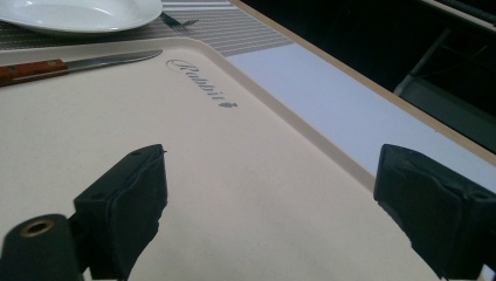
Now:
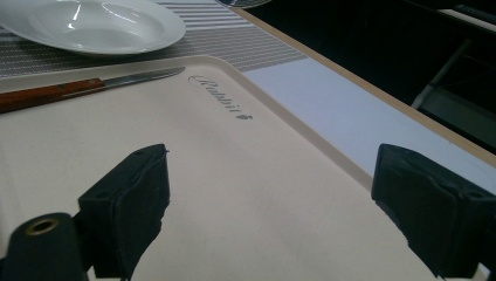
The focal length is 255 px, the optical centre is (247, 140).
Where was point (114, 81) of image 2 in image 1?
[79, 64]
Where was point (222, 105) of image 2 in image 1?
[204, 92]
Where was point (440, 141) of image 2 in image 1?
[426, 129]
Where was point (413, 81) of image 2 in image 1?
[394, 70]
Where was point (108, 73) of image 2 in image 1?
[72, 54]
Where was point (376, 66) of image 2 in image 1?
[358, 55]
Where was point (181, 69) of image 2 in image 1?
[158, 52]
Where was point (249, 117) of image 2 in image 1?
[234, 105]
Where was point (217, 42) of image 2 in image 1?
[197, 24]
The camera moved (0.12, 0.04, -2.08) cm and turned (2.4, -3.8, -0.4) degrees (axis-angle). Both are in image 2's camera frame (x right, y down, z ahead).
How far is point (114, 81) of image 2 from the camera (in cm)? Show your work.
Match in image 1: (79, 64)
Lens distortion: small
With the camera's turn undone = (79, 64) rotated by (-2.4, 3.8, 0.4) degrees = (104, 77)
Parallax in x = 104 - 114 = -10 px
Pixels from centre = 104 - 247 = -143 px
Depth = (focal length * move right - pixels from centre * move ahead) / parallax = (255 * 0.12 - (-143) * (-2.08)) / (-10) = (30.6 - 297.44) / (-10) = -266.84 / (-10) = 26.7 cm
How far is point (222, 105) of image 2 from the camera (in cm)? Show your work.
Match in image 1: (204, 92)
Lens distortion: small
With the camera's turn undone = (204, 92) rotated by (-2.4, 3.8, 0.4) degrees = (222, 103)
Parallax in y = 103 - 105 = -2 px, too small to triangulate
Depth ~ 29.4 cm
